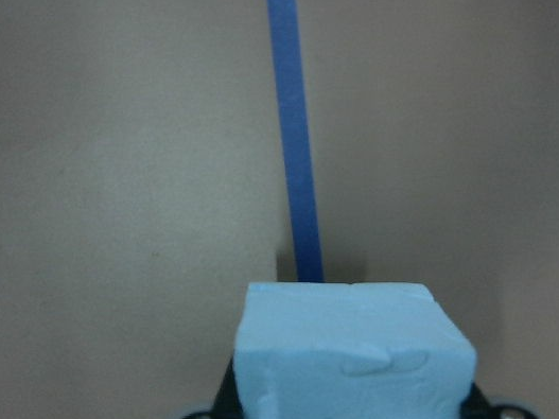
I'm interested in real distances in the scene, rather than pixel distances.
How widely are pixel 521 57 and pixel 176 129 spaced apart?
12.5cm

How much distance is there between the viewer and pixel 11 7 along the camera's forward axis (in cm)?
17.8

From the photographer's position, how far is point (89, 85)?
0.598 ft

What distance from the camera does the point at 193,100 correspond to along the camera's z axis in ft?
0.590

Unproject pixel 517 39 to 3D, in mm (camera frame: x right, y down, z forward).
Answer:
(82, -58, 164)

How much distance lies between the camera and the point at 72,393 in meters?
0.216

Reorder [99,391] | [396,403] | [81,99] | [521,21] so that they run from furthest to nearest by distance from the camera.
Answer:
[99,391]
[81,99]
[521,21]
[396,403]

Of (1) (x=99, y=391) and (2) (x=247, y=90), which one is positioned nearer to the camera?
(2) (x=247, y=90)

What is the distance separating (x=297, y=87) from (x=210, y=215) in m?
0.058

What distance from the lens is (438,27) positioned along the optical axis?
0.542 feet

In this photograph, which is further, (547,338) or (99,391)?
(99,391)

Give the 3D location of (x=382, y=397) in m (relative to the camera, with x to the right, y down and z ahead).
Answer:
(0.025, 0.046, 0.123)

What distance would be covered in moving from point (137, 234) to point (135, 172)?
0.081ft

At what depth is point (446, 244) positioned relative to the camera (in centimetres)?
18.4

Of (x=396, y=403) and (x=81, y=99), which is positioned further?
(x=81, y=99)

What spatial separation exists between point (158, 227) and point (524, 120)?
141mm

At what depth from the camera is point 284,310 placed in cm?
14.9

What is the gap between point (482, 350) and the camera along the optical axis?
0.193 meters

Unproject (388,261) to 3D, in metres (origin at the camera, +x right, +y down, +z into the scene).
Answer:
(0.042, 0.020, 0.188)

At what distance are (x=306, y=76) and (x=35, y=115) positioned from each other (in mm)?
102

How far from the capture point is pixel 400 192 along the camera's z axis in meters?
0.181

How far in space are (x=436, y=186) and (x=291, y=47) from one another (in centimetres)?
7.3

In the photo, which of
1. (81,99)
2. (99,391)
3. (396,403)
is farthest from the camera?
(99,391)
